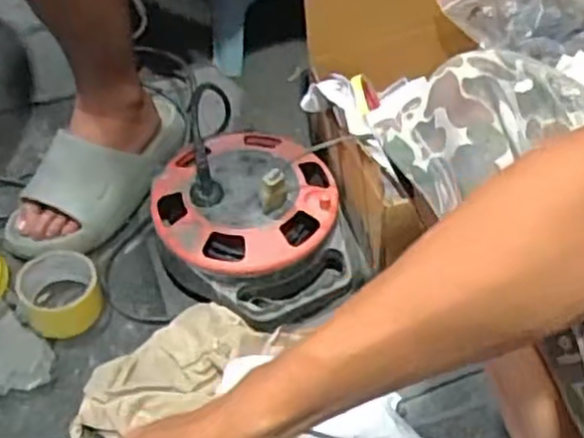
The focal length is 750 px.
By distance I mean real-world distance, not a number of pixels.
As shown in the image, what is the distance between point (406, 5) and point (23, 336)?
0.577 metres

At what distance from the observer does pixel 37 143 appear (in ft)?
3.406

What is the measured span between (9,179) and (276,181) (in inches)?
16.84

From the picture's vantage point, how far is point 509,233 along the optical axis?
34.4cm

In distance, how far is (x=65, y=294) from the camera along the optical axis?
2.829 ft

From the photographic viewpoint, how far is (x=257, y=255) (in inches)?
30.54

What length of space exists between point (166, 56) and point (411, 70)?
0.348m

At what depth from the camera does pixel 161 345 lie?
78.5 cm

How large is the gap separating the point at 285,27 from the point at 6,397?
0.622 metres

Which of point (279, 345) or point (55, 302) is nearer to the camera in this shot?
point (279, 345)

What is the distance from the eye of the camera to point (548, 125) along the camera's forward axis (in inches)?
17.09

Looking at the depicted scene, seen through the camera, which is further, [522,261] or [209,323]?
[209,323]

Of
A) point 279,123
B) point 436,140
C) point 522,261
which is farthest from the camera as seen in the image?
point 279,123

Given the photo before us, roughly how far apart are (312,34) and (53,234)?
0.384 meters

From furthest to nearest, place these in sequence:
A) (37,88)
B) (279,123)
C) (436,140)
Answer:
(37,88)
(279,123)
(436,140)

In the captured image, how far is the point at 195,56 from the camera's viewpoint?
1183 mm

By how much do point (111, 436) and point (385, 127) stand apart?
0.422 metres

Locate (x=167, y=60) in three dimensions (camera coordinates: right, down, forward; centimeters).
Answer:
(-17.6, -22.5, 106.4)

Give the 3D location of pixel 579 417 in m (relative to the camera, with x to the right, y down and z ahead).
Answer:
(0.166, 0.115, 0.426)

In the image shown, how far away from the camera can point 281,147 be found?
883 millimetres

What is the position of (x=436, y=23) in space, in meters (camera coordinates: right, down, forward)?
(0.178, -0.242, 0.917)

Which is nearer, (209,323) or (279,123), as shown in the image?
(209,323)

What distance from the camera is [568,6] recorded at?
34.49 inches
